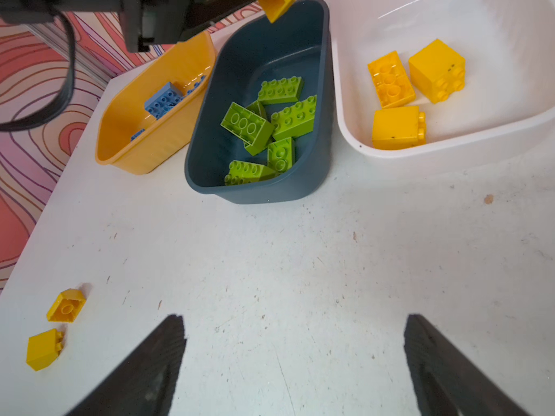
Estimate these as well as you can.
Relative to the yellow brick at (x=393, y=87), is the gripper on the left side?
Yes
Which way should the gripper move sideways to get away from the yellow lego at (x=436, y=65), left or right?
left
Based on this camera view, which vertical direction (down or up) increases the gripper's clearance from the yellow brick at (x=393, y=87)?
down
